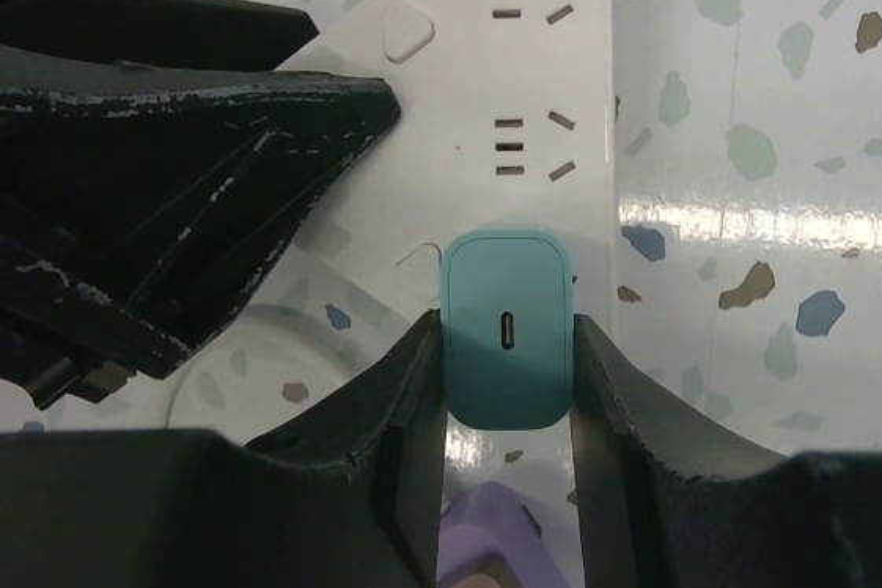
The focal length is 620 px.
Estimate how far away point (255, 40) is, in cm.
17.0
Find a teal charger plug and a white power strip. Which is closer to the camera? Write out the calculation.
Teal charger plug: pixel (505, 279), depth ≈ 12.5 cm
White power strip: pixel (488, 38), depth ≈ 16.3 cm
Comparison: 12.5 < 16.3
Closer: teal charger plug
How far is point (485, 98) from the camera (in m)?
0.165
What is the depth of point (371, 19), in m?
0.165
